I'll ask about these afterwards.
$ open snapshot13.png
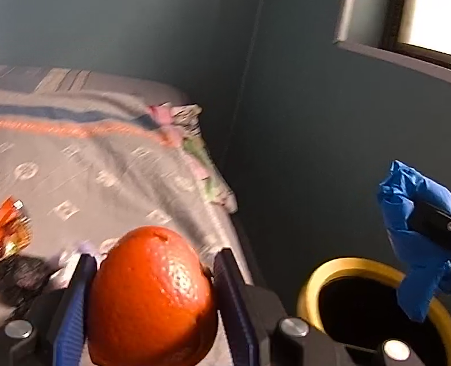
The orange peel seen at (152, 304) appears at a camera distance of 9.1 cm.
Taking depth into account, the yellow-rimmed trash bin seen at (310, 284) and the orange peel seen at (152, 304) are 37.5 cm apart.
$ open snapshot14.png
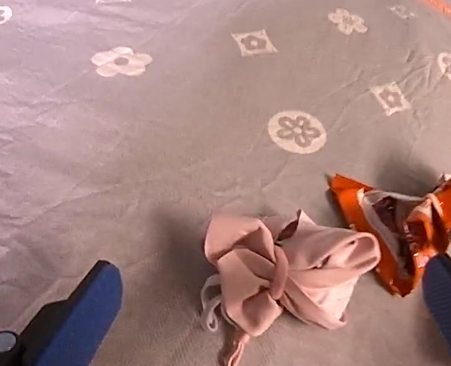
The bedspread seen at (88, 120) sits 23.5 cm from the camera.
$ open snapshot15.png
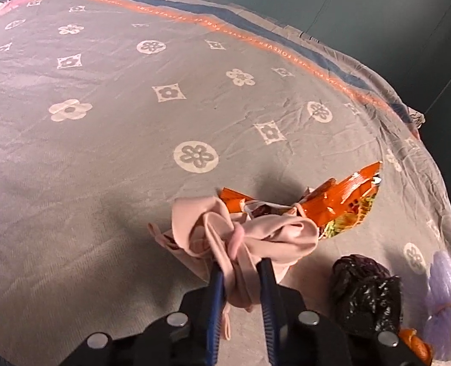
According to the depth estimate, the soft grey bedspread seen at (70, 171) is 18.5 cm from the camera.
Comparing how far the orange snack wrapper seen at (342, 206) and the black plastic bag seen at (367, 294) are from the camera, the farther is the orange snack wrapper.
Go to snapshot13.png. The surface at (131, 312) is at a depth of 8.9 cm.
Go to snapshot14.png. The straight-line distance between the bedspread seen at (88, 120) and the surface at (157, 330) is 14.2 cm.
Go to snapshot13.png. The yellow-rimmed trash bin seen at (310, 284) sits 42.9 cm from the camera.
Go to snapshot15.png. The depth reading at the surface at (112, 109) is 25.1 cm.
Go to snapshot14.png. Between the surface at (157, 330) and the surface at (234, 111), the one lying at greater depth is the surface at (234, 111).
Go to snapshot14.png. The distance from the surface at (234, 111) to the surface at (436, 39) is 29.7 cm.
